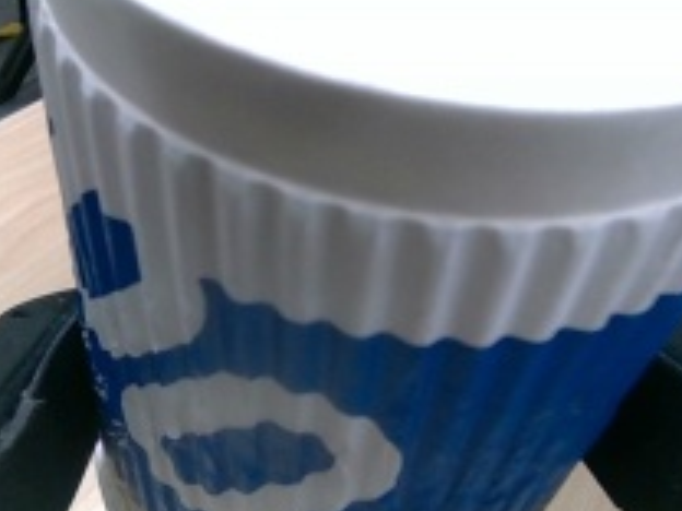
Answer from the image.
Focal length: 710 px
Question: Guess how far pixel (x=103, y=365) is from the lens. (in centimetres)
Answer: 7 centimetres

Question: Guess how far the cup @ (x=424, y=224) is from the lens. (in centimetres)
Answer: 5 centimetres

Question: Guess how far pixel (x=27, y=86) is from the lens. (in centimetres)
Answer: 155 centimetres

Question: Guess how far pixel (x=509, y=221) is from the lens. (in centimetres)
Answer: 5 centimetres

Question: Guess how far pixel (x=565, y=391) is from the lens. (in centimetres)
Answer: 6 centimetres

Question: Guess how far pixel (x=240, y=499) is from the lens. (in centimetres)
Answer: 7 centimetres

